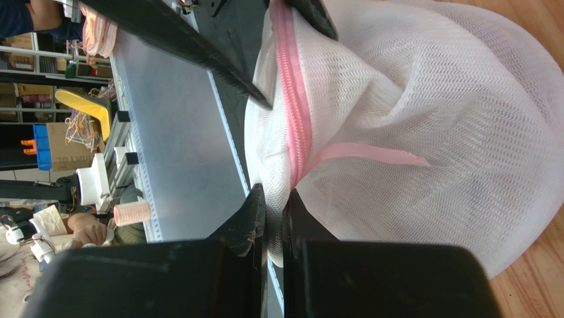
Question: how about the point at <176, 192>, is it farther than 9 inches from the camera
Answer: Yes.

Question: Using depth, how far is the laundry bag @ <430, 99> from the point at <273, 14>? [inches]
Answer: 2.8 inches.

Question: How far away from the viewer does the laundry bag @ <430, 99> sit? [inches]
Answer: 4.4 inches.

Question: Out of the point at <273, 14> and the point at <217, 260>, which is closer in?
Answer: The point at <217, 260>.

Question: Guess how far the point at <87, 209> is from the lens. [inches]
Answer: 36.8 inches.

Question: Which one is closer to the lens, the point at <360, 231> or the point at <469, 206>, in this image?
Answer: The point at <469, 206>.

